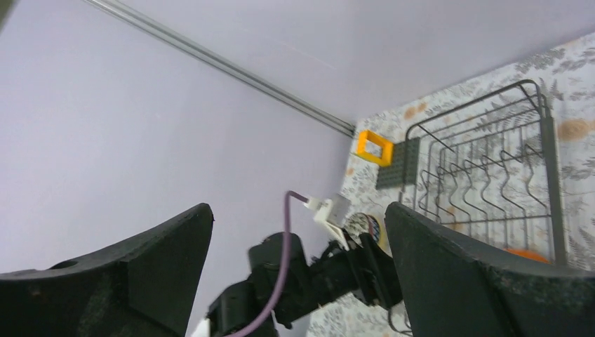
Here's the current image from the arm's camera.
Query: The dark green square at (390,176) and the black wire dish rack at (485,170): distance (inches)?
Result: approx. 9.7 inches
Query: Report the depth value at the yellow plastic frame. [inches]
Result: approx. 32.7 inches
